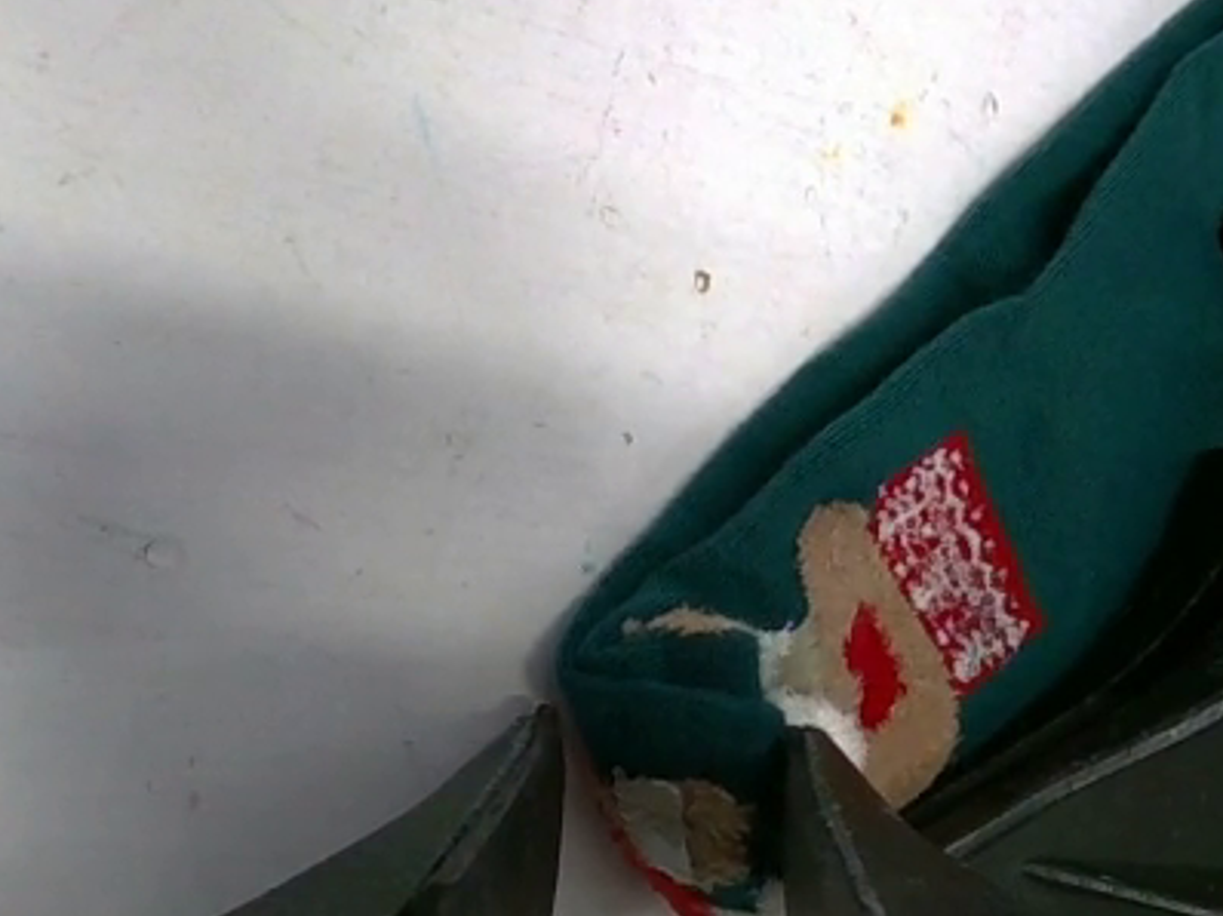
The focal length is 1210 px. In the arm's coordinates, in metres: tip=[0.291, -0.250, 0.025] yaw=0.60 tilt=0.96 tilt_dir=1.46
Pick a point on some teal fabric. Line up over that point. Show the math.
Teal fabric: pixel (1073, 333)
Spot straight below the gripper: (669, 747)
Error right in the picture ≈ 0.085 m
Error up in the picture ≈ 0.052 m
Picture right, in the arm's axes = (cos(yaw), sin(yaw)) = (cos(0.60), sin(0.60)) = (0.825, 0.565)
Picture up, in the arm's axes = (-sin(yaw), cos(yaw)) = (-0.565, 0.825)
Move = error right × picture right + error up × picture up = 0.085 × (0.825, 0.565) + 0.052 × (-0.565, 0.825) = (0.041, 0.091) m
New position = tip + move = (0.291, -0.250) + (0.041, 0.091) = (0.332, -0.159) m
Distance to move = √(0.041² + 0.091²) = 0.100 m
Already lined up (within 0.02 m)? 0.100 ≥ 0.02, so no
